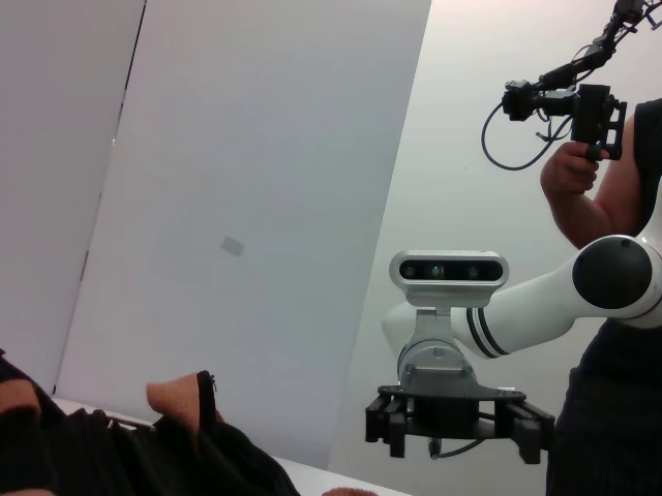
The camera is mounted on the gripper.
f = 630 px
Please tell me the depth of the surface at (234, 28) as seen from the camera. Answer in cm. ~89.9 cm
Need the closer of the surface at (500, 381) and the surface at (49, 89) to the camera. The surface at (49, 89)
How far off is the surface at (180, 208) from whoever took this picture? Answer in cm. ~89.3 cm
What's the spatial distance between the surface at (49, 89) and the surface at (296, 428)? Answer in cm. ~53.3 cm
